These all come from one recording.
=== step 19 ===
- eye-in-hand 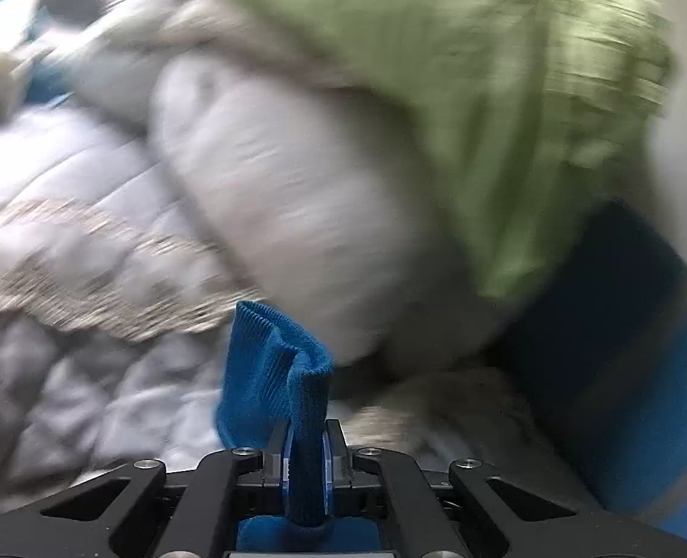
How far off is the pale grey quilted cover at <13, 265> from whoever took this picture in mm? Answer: 204 mm
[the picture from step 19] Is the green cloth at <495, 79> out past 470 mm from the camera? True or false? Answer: False
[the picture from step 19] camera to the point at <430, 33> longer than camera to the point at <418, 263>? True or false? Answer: False
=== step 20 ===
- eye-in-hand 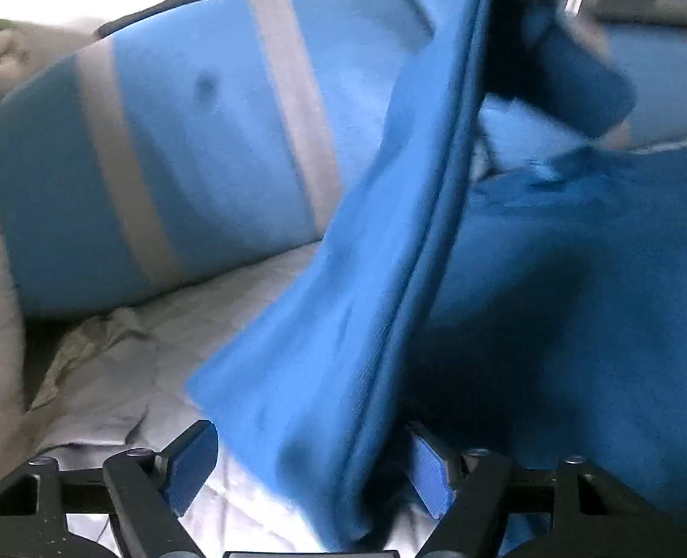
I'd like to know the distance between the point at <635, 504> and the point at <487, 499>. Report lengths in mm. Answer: 33 mm
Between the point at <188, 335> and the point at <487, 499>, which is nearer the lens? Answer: The point at <487, 499>
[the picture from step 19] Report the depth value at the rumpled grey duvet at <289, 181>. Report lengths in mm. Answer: 333 mm
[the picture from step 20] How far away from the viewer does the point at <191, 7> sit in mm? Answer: 433 mm
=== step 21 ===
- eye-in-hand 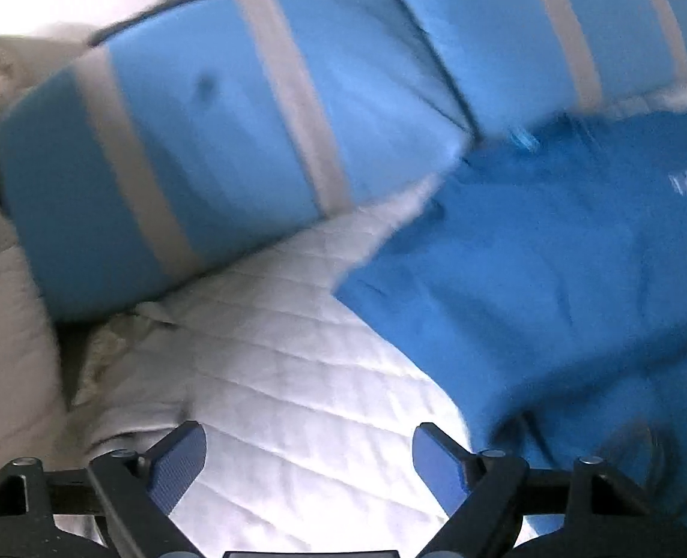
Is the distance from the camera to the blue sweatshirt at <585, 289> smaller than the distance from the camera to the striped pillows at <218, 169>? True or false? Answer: True
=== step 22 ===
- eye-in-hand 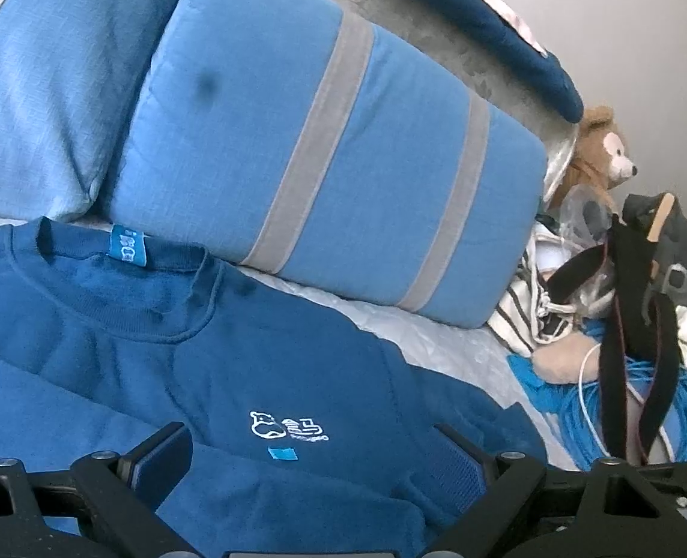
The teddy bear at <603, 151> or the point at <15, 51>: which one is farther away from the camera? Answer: The teddy bear at <603, 151>
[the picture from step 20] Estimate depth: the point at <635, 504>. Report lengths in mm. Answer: 68 mm
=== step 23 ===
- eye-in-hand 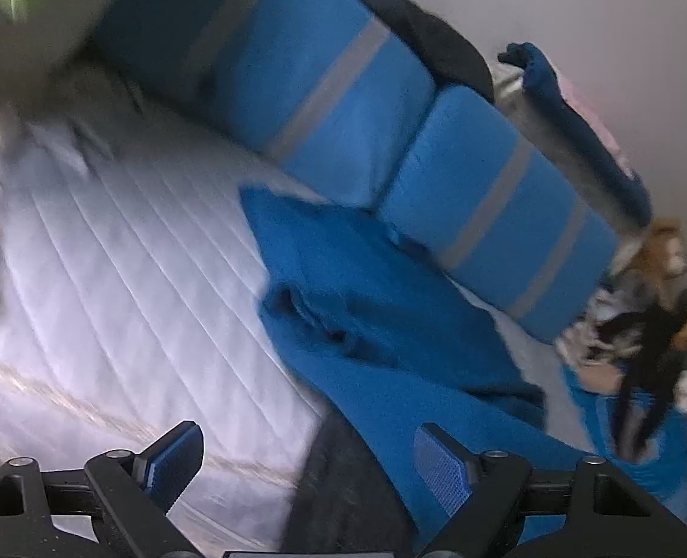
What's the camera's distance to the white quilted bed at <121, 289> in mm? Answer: 319 mm
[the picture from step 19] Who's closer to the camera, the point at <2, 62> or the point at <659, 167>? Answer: The point at <2, 62>
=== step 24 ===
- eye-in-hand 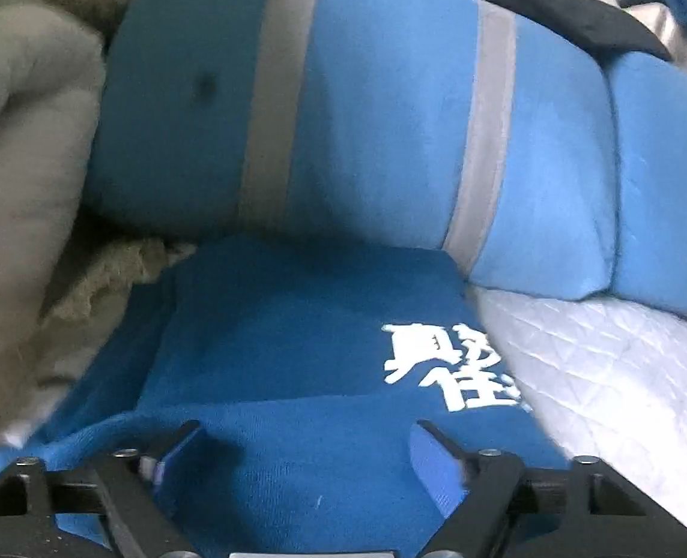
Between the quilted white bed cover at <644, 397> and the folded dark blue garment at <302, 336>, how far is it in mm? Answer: 295 mm
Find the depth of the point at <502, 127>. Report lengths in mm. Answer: 391 mm
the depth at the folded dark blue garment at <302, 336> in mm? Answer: 243 mm
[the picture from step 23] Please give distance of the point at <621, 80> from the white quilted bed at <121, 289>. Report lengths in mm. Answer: 1308 mm
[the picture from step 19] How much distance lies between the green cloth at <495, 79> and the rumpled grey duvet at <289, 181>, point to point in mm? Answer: 169 mm
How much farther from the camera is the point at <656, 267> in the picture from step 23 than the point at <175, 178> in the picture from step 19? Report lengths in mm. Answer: 738 mm
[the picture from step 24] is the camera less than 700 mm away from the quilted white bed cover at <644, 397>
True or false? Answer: True
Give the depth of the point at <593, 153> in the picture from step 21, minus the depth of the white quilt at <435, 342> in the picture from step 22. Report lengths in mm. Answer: -99 mm
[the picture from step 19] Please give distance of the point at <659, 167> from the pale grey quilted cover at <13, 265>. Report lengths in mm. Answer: 1134 mm
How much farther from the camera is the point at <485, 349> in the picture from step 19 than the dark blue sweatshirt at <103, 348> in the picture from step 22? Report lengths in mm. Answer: 312 mm
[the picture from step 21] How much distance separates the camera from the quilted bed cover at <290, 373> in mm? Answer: 355 mm
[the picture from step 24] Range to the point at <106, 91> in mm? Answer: 338 mm
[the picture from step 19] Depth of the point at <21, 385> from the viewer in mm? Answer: 192 mm
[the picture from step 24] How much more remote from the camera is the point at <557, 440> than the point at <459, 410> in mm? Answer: 91 mm
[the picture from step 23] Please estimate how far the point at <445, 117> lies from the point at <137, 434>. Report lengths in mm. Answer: 713 mm
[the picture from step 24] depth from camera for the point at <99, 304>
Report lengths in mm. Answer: 310 mm
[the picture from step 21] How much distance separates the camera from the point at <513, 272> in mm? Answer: 321 mm
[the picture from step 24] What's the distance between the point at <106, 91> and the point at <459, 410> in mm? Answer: 380 mm
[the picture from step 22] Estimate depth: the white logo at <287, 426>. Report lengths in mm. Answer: 315 mm
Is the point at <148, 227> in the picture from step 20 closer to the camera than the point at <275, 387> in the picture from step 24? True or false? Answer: False
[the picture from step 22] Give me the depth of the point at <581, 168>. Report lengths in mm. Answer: 933 mm
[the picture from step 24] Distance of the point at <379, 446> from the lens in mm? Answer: 155 mm
